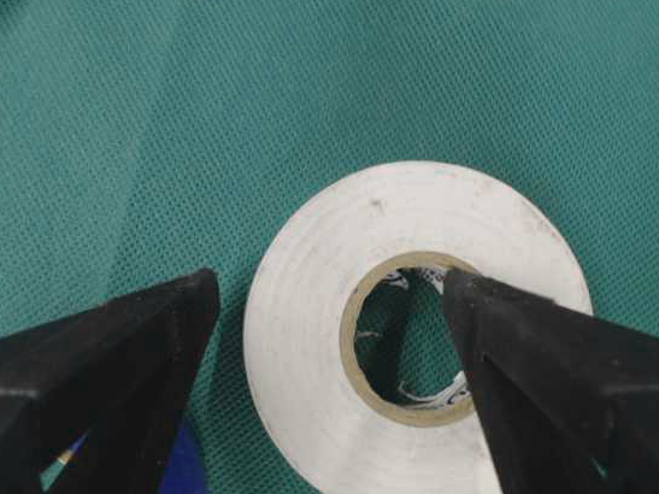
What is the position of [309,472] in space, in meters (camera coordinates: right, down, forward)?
(-0.004, 0.047, 0.161)

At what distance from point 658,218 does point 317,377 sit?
96 mm

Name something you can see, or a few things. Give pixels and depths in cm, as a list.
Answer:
- white tape roll [316,365]: 16.1 cm

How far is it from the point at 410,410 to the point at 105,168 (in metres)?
0.087

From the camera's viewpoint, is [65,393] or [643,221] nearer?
[65,393]

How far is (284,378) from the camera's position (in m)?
0.161

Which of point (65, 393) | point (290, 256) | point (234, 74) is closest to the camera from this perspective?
point (65, 393)

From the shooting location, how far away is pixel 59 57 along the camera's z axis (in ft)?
0.588

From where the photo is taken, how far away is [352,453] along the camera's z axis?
161 millimetres

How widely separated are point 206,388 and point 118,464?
0.174ft

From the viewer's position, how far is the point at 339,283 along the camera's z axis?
0.164 meters

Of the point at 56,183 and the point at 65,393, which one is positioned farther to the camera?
the point at 56,183

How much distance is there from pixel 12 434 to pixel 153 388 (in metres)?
0.058

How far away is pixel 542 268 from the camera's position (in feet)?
0.558

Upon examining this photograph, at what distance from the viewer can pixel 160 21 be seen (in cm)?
18.3

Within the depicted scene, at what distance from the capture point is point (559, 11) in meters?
0.196

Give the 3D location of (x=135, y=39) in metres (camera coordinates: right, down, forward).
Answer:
(-0.045, -0.048, 0.182)

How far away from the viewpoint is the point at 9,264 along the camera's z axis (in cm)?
17.3
